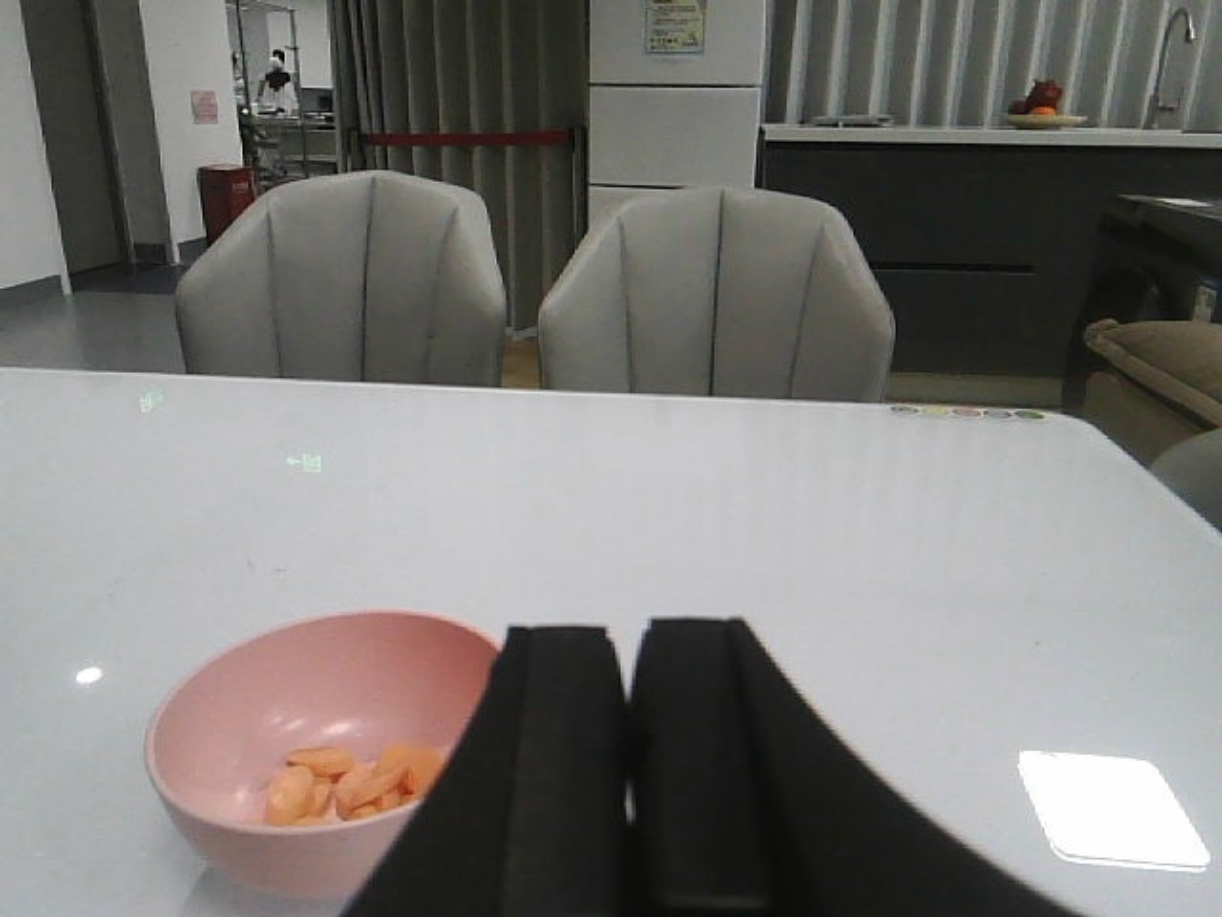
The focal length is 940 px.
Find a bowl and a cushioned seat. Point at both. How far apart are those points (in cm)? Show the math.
Bowl: pixel (363, 682), depth ≈ 41.3 cm
Cushioned seat: pixel (358, 276), depth ≈ 142.6 cm
Offset in the image plane ≈ 44.2 cm
Depth offset = 142.6 - 41.3 = 101.3 cm
Straight-line distance = sqrt(offset in the image plane^2 + depth offset^2) = sqrt(44.2^2 + 101.3^2) = 110.5 cm
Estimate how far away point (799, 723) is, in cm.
9.3
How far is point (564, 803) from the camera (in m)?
0.082
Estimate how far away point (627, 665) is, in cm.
47.5
